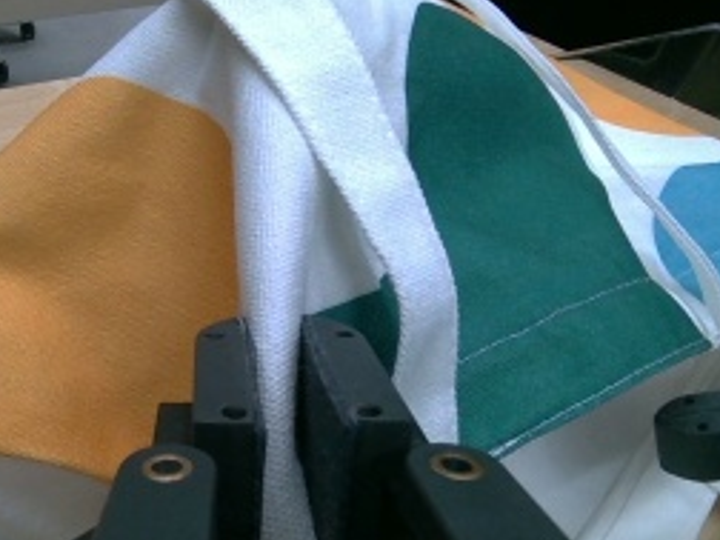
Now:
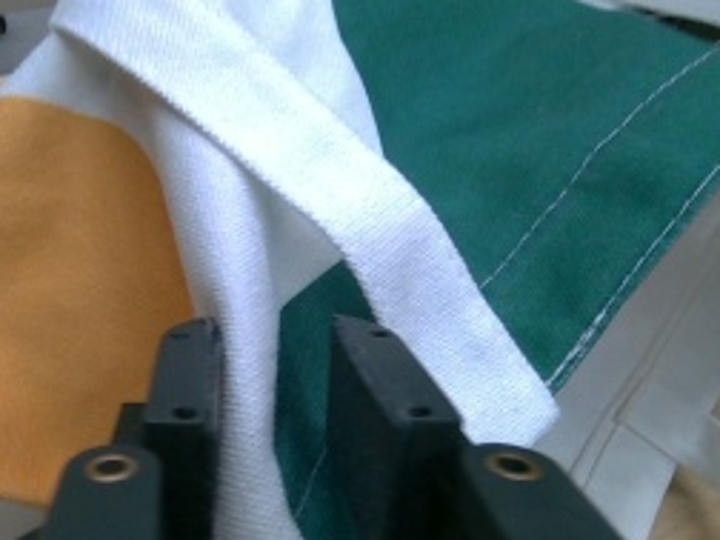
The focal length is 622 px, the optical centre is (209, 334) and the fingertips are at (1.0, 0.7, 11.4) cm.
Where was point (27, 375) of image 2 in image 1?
[97, 352]
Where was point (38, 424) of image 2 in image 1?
[106, 400]
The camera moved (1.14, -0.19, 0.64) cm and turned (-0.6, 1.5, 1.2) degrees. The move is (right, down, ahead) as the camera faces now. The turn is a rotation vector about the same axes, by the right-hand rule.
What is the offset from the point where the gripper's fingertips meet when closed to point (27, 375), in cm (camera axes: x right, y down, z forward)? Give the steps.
Same point in image 1: (97, 352)
Lens distortion: small
Without the rotation = (97, 352) rotated by (0.6, -1.5, -1.2) degrees = (80, 348)
Parallax in x = 80 - 27 = 53 px
Pixels from centre = 80 - 209 = -129 px
Depth = (focal length × move right - pixels from centre × move ahead) / parallax = (622 × 1.14 - (-129) × 0.64) / 53 = (709.08 - (-82.56)) / 53 = 791.64 / 53 = 14.9 cm
Right of the camera = (x - centre x) × depth / focal length = (27 - 209) × 14.9 / 622 = -4.4 cm
Down from the camera = (y - centre y) × depth / focal length = (375 - 334) × 14.9 / 622 = 1.0 cm
From the fingertips = (right, down, depth) - fingertips = (-4.4, 1.0, 14.9) - (1.0, 0.7, 11.4) = (-5.4, 0.3, 3.5) cm
Between the fingers? no
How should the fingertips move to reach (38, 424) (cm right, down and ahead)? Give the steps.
Same point in image 1: (106, 400)
Lens distortion: small
Without the rotation = (106, 400) rotated by (0.6, -1.5, -1.2) degrees = (91, 396)
Parallax in x = 91 - 38 = 53 px
Pixels from centre = 91 - 209 = -118 px
Depth = (focal length × move right - pixels from centre × move ahead) / parallax = (622 × 1.14 - (-118) × 0.64) / 53 = (709.08 - (-75.52)) / 53 = 784.6 / 53 = 14.8 cm
Right of the camera = (x - centre x) × depth / focal length = (38 - 209) × 14.8 / 622 = -4.1 cm
Down from the camera = (y - centre y) × depth / focal length = (424 - 334) × 14.8 / 622 = 2.1 cm
From the fingertips = (right, down, depth) - fingertips = (-4.1, 2.1, 14.8) - (1.0, 0.7, 11.4) = (-5.1, 1.4, 3.4) cm
Between the fingers? no
